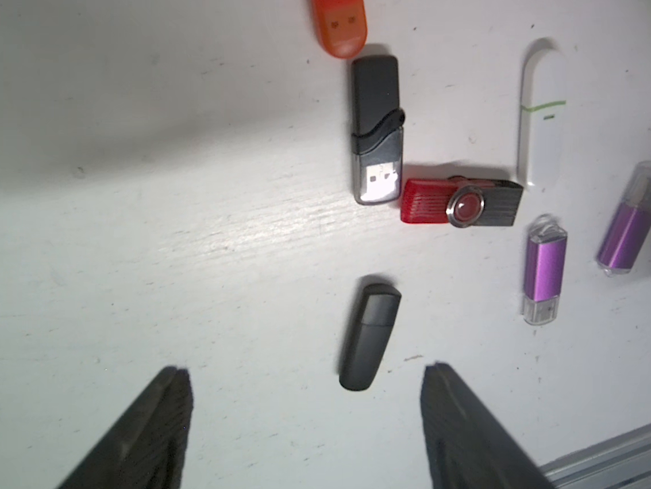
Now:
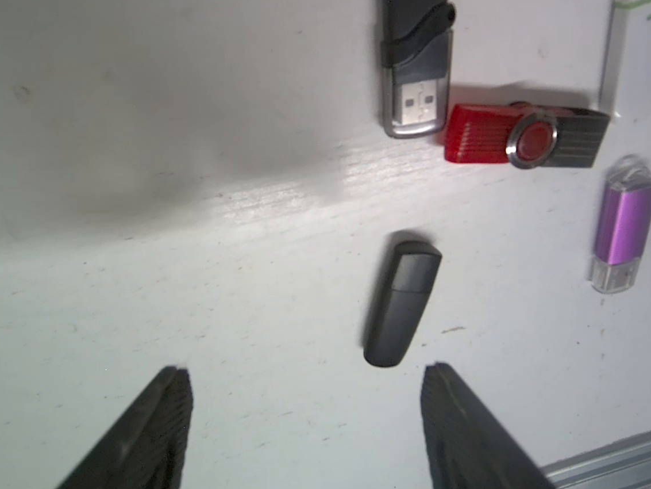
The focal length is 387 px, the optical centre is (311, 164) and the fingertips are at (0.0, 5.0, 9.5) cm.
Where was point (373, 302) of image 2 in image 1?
[347, 335]
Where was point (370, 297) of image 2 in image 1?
[344, 330]
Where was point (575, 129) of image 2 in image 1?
[498, 197]
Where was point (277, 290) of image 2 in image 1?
[268, 325]
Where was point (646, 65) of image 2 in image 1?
[547, 150]
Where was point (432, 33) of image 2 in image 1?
[388, 130]
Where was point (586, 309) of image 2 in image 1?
[521, 338]
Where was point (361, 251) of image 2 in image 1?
[337, 292]
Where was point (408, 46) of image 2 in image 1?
[371, 140]
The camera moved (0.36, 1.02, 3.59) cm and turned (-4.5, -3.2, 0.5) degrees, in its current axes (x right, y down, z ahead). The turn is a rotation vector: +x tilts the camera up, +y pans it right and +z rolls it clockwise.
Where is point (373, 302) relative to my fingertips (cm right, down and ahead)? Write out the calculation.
Match in image 1: (347, 335)
Lens distortion: small
Corrected for the turn = (347, 335) rotated by (4.5, 3.2, -0.5) degrees = (369, 300)
Parallax in x = 369 - 373 = -4 px, too small to triangulate
Depth by eye ≈ 15.1 cm
Right of the camera ≈ 2.4 cm
Down from the camera ≈ 5.0 cm
From the fingertips = (right, down, depth) - fingertips = (2.4, 5.0, 15.1) - (0.0, 5.0, 9.5) = (2.4, 0.0, 5.6) cm
Is that point where the fingertips would close? no
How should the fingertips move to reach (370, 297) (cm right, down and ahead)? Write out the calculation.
Match in image 1: (344, 330)
Lens distortion: small
Corrected for the turn = (344, 330) rotated by (4.5, 3.2, -0.5) degrees = (366, 296)
Parallax in x = 366 - 370 = -4 px, too small to triangulate
Depth by eye ≈ 14.9 cm
Right of the camera ≈ 2.3 cm
Down from the camera ≈ 4.8 cm
From the fingertips = (right, down, depth) - fingertips = (2.3, 4.8, 14.9) - (0.0, 5.0, 9.5) = (2.3, -0.2, 5.4) cm
Is that point where the fingertips would close? no
